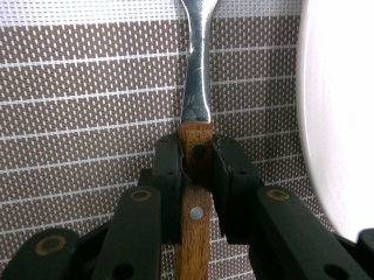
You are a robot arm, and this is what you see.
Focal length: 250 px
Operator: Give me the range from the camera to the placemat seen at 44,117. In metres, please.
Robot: 0.090 m
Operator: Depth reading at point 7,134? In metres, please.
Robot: 0.089 m
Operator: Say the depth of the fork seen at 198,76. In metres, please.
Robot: 0.086 m
